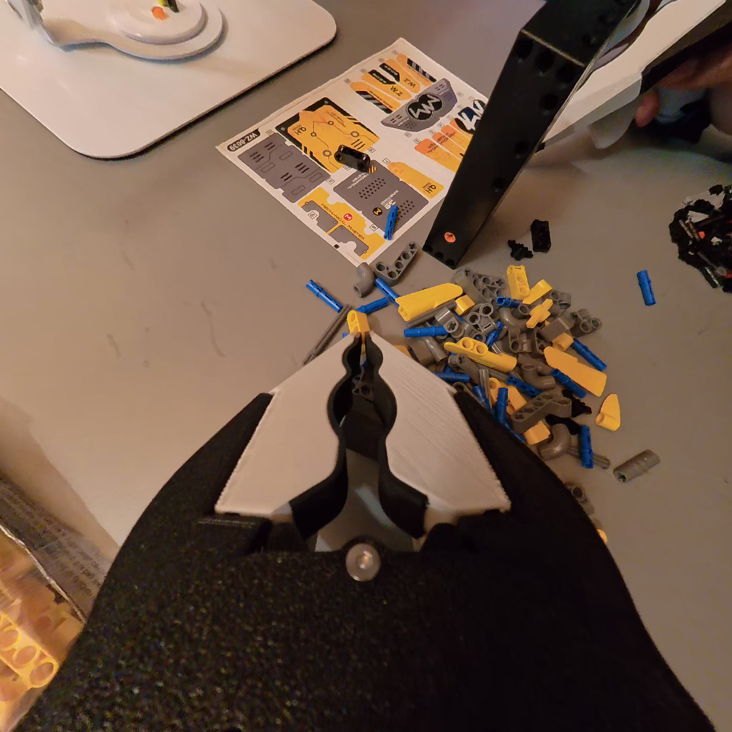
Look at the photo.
Q1. Need to know the nearer one: the surface at (729, 177) or the grey worktop seen at (138, 297).
A1. The grey worktop seen at (138, 297).

Q2. Need to know the nearer one: the surface at (671, 395) or the surface at (705, 150).
A2. The surface at (671, 395).

Q3. Need to know the nearer one: the surface at (547, 260) or the surface at (655, 444).
A3. The surface at (655, 444).

Q4. Need to know the nearer one: the surface at (523, 47) or the surface at (90, 228).
A4. The surface at (523, 47).

Q5. How long would a straight line from the grey worktop seen at (138, 297) to the surface at (547, 260) be, in mm?
A5. Approx. 247 millimeters.

